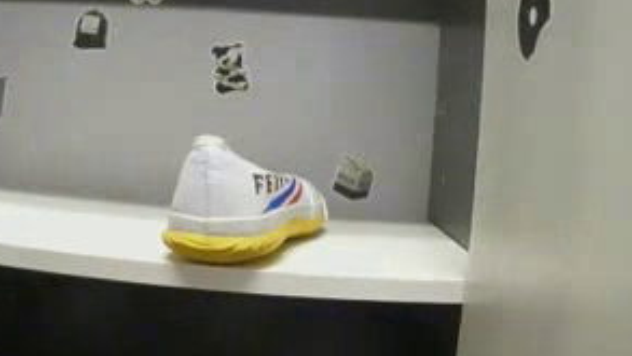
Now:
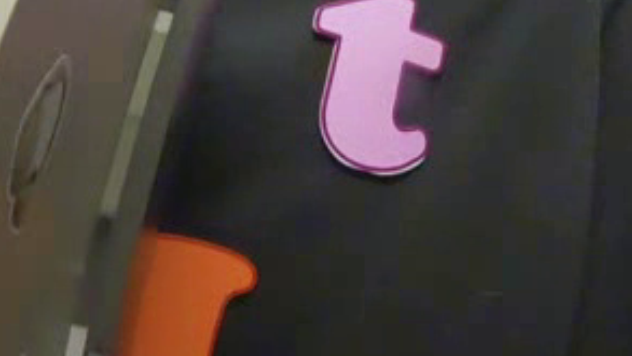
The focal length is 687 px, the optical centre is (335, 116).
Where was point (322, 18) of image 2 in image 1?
out of view
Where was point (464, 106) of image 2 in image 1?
out of view
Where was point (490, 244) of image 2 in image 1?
out of view
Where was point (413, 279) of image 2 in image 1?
out of view
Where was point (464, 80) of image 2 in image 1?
out of view
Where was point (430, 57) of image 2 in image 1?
out of view
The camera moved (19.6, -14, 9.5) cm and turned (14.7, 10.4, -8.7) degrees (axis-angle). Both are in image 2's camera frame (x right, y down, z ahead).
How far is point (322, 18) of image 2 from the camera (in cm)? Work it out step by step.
Same point in image 1: out of view, so can't triangulate
Estimated depth ≈ 90.7 cm
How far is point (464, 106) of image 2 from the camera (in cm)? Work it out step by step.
Same point in image 1: out of view, so can't triangulate
Estimated depth ≈ 92.0 cm
